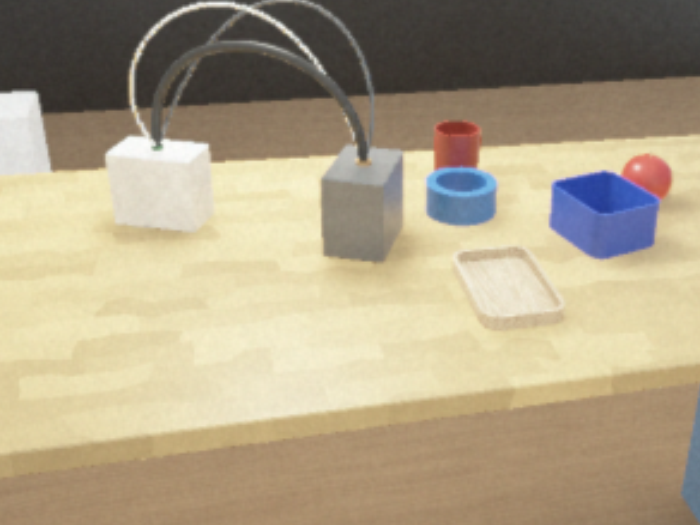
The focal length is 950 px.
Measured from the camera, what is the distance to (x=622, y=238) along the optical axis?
1273mm

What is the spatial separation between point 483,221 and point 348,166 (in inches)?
9.01

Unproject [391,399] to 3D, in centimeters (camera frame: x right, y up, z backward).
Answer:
(4.6, -14.4, -101.9)

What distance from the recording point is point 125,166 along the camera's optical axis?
53.21 inches

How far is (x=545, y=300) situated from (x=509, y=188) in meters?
0.354

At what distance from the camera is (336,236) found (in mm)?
1281

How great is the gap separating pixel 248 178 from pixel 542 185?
0.464 m

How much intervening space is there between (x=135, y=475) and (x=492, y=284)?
135.6 cm

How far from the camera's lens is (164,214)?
137.2 cm

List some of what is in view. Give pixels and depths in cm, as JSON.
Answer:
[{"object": "mug", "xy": [456, 145], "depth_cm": 144.2}, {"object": "tray", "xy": [507, 288], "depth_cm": 120.9}, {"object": "bin", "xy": [602, 228], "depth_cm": 125.5}]

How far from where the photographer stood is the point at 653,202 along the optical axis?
4.259 ft

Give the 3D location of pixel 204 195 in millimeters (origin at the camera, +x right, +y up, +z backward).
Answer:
(-198, 95, -1387)

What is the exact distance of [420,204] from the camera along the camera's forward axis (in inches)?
56.78

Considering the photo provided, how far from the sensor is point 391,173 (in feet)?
4.163

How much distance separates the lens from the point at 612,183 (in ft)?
4.516
